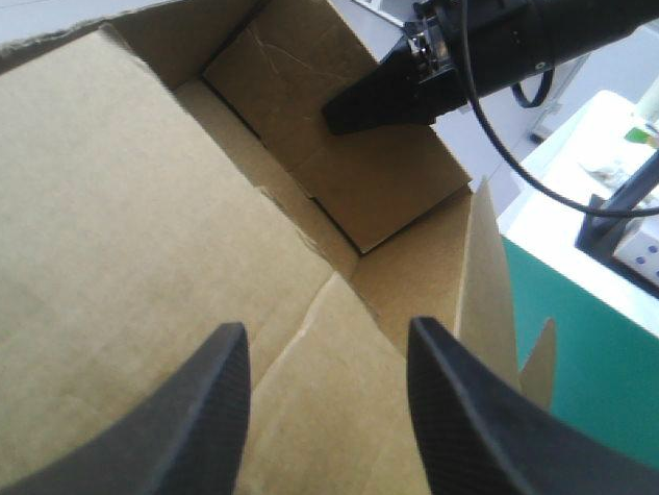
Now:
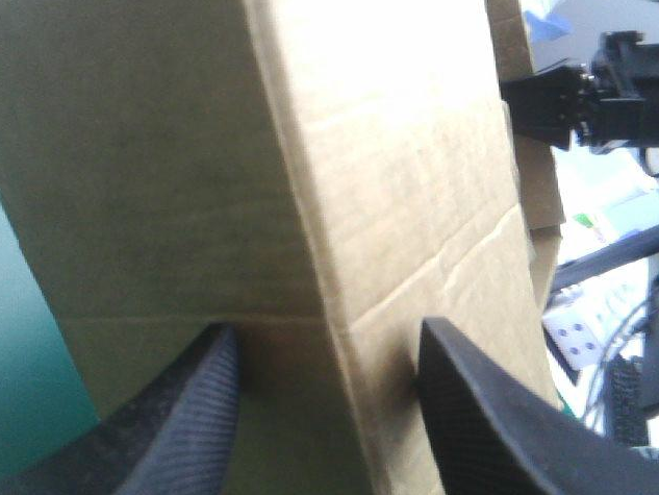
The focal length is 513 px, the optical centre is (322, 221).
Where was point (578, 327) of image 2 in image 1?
[653, 249]
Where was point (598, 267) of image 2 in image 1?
[648, 183]
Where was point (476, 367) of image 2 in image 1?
on the gripper
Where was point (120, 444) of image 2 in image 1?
on the gripper
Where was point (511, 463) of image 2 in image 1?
on the gripper
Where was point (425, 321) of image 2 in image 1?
on the gripper
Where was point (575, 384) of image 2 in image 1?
out of view
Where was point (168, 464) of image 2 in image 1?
on the gripper
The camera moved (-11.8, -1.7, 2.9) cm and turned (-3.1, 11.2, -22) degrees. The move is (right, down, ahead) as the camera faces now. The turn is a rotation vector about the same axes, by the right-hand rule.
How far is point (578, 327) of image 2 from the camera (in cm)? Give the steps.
Match in image 1: (653, 249)
Lens distortion: small
Without the rotation = (653, 249) rotated by (3.1, -11.2, 22) degrees = (501, 312)
Shift in x = 501 - 578 = -77 px
Pixels from centre = 501 - 322 = 179 px
Depth = (focal length × move right - pixels from centre × move ahead) / shift = (513 × (-11.8) - 179 × 2.9) / (-77) = (-6053.4 - 519.1) / (-77) = -6572.5 / (-77) = 85.4 cm
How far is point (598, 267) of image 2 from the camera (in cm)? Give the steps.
Match in image 1: (648, 183)
Lens distortion: small
Without the rotation = (648, 183) rotated by (3.1, -11.2, 22) degrees = (520, 256)
Shift in x = 520 - 598 = -78 px
Pixels from centre = 520 - 322 = 198 px
Depth = (focal length × move right - pixels from centre × move ahead) / shift = (513 × (-11.8) - 198 × 2.9) / (-78) = (-6053.4 - 574.2) / (-78) = -6627.6 / (-78) = 85.0 cm
